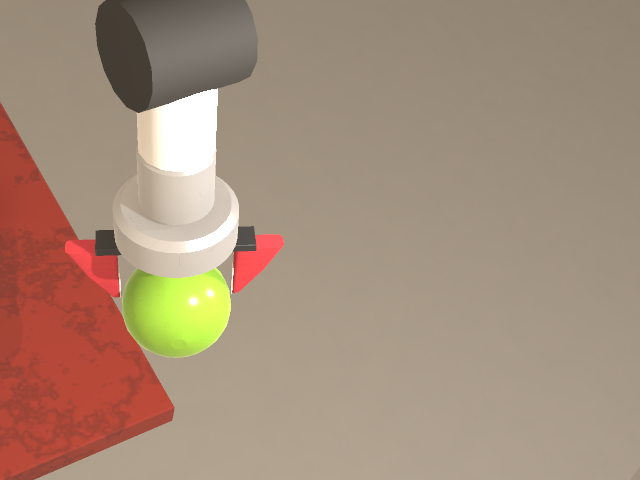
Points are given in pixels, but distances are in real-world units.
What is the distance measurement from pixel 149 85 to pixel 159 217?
11.0 centimetres

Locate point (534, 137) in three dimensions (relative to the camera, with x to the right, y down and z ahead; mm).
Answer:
(594, -284, 2569)

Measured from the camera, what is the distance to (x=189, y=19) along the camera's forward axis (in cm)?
45.3

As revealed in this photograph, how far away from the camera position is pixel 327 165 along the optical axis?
2.32 metres

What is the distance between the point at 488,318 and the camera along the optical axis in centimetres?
210.9

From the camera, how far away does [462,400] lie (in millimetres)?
1948

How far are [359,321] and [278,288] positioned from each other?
19.1 cm

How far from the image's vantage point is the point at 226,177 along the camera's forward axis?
2217 millimetres

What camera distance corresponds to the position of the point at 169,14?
0.45m

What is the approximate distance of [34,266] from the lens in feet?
3.29

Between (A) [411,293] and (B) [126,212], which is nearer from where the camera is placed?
(B) [126,212]

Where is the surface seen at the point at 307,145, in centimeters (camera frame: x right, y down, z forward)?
(-3.2, -24.0, 235.0)

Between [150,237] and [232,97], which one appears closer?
[150,237]

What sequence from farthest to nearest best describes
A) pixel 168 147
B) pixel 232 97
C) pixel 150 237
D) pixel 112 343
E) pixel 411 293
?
pixel 232 97
pixel 411 293
pixel 112 343
pixel 150 237
pixel 168 147

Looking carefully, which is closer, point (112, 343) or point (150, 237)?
point (150, 237)

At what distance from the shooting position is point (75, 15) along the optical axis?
248.3 centimetres

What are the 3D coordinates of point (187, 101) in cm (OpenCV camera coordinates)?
(-6.9, -7.2, 48.1)

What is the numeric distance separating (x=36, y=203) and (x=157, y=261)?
0.56m

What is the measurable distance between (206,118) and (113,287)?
6.32 inches

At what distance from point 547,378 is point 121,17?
1.74 m

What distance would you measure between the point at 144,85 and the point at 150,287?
0.17 m

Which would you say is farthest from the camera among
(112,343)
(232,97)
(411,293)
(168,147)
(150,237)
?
(232,97)

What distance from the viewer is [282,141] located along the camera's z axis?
2340mm
